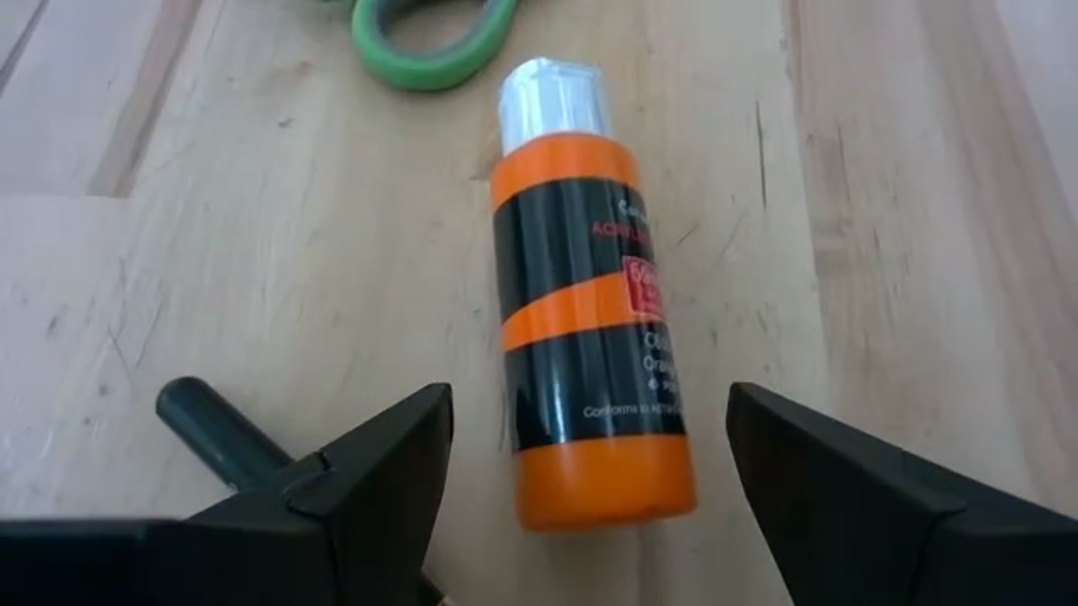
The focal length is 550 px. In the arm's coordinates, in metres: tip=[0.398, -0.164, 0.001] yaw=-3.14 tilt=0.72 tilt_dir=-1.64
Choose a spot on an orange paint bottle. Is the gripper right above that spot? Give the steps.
Orange paint bottle: pixel (588, 337)
Going straight down, the gripper lands at: (594, 402)
Error right in the image ≈ -0.003 m
Error up in the image ≈ 0.008 m
Image right, in the arm's axes = (cos(yaw), sin(yaw)) = (cos(-3.14), sin(-3.14)) = (-1.000, -0.002)
Image up, in the arm's axes = (-sin(yaw), cos(yaw)) = (0.002, -1.000)
Move = error right · image right + error up · image up = -0.003 · (-1.000, -0.002) + 0.008 · (0.002, -1.000) = (0.003, -0.008) m
New position = tip + move = (0.398, -0.164) + (0.003, -0.008) = (0.401, -0.172) m
Distance to move = √(0.003² + (-0.008)²) = 0.009 m
Lined up (within 0.02 m)? 0.009 < 0.02, so yes
